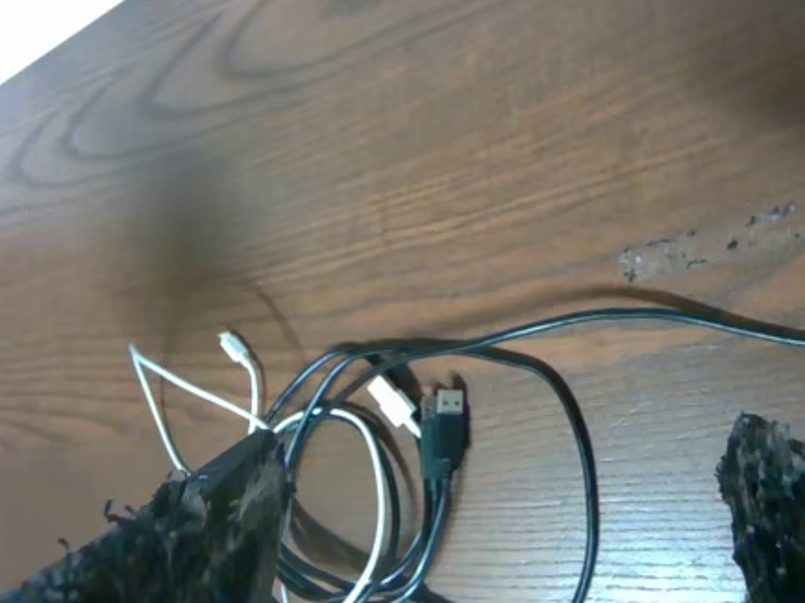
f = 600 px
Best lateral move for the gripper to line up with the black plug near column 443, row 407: left.
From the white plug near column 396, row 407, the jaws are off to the right as seen in the photo.
